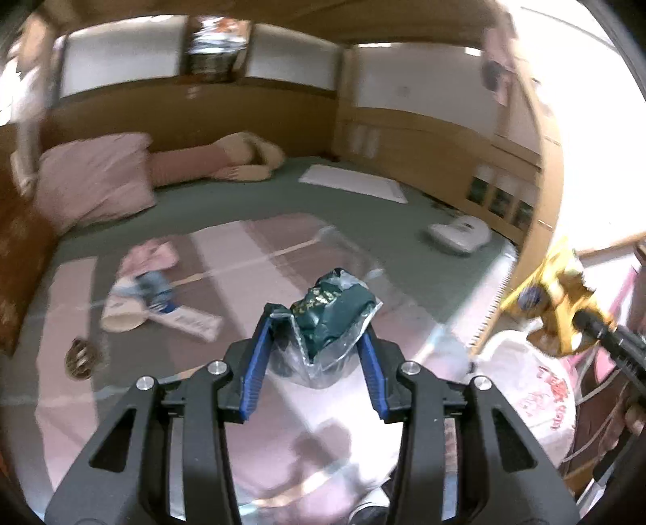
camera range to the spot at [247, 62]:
1082 mm
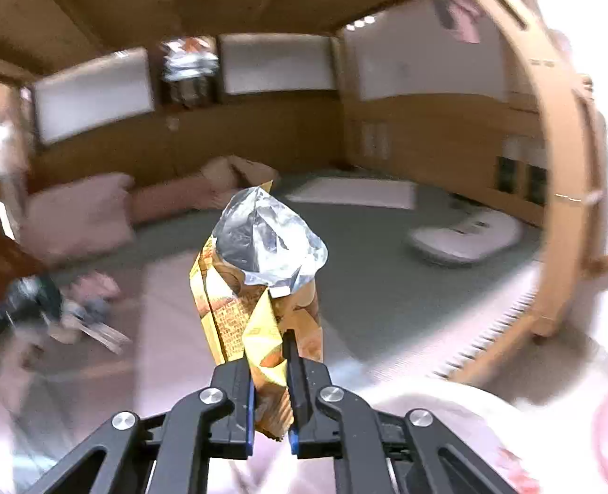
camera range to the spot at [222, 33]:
1231 mm
